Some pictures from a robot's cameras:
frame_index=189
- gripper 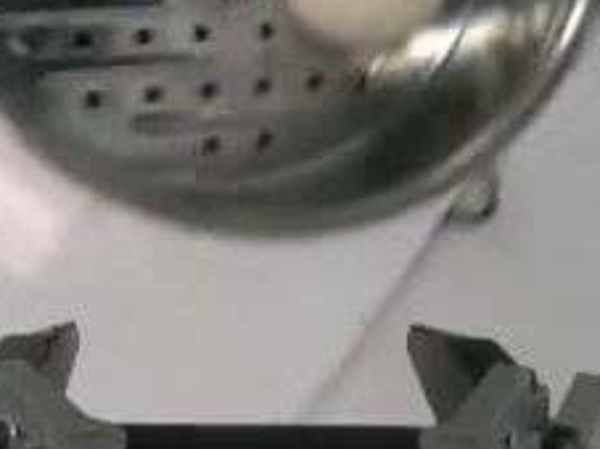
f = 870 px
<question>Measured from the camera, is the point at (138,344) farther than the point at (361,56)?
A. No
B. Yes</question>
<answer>B</answer>
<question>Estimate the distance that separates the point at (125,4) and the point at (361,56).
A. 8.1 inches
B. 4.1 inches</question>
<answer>B</answer>
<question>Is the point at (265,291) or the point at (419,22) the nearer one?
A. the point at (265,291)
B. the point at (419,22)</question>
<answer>B</answer>
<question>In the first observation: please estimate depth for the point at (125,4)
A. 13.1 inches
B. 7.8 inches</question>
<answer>A</answer>
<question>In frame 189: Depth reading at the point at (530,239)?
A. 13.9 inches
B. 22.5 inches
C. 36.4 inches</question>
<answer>B</answer>
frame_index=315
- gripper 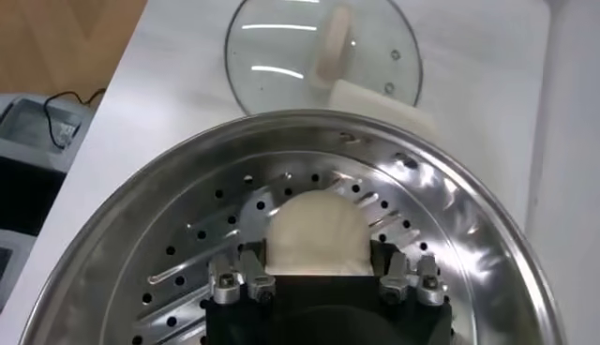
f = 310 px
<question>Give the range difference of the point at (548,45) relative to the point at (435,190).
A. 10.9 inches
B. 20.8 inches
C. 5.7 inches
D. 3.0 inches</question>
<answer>A</answer>
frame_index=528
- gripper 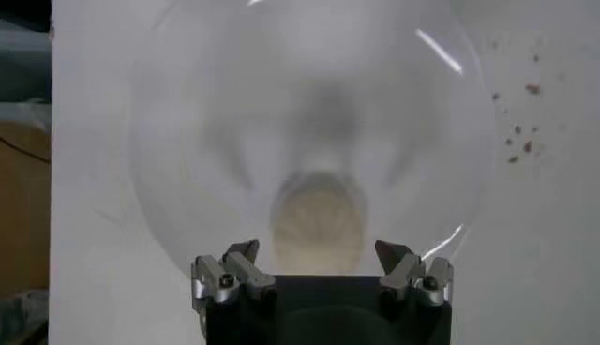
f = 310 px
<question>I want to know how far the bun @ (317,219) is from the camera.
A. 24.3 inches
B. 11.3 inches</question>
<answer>B</answer>
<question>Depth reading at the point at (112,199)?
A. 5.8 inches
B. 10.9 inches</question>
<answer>B</answer>
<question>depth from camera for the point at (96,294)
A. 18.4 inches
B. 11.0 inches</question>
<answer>B</answer>
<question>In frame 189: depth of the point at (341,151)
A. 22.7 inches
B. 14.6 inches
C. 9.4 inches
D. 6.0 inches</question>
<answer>B</answer>
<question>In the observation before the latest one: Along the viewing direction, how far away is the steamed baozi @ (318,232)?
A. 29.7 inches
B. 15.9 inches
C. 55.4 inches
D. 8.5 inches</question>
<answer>D</answer>
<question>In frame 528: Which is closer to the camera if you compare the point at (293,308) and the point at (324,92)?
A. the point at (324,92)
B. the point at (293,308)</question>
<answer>B</answer>
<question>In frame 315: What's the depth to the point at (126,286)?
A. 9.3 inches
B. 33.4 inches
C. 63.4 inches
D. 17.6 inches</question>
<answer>A</answer>
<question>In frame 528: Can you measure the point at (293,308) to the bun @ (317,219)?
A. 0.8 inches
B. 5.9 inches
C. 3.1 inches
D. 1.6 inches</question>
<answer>B</answer>
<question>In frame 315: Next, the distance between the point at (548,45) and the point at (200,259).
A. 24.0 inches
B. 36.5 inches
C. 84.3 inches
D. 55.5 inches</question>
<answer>A</answer>
